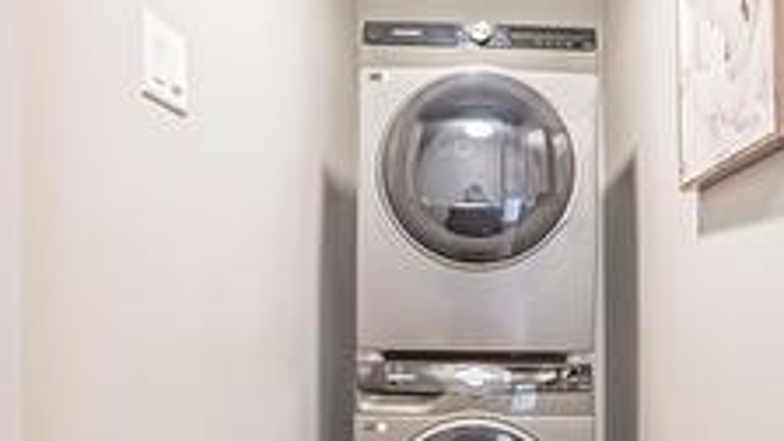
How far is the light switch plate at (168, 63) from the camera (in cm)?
114.0
